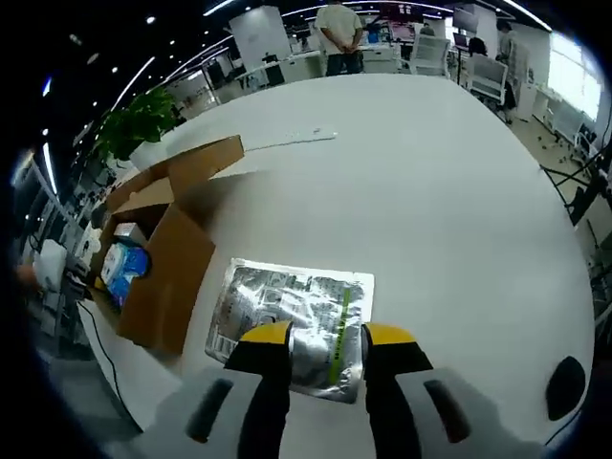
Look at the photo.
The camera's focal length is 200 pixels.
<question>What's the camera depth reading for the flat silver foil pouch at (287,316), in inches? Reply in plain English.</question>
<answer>From the lens, the flat silver foil pouch at (287,316) is about 6.7 inches away.</answer>
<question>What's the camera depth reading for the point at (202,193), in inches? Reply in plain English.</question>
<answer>From the lens, the point at (202,193) is about 12.5 inches away.</answer>
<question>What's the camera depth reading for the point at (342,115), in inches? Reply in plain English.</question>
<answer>From the lens, the point at (342,115) is about 15.0 inches away.</answer>
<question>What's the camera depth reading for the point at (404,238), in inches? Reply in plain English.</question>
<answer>From the lens, the point at (404,238) is about 7.6 inches away.</answer>
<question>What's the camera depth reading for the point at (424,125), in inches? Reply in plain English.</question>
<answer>From the lens, the point at (424,125) is about 12.3 inches away.</answer>
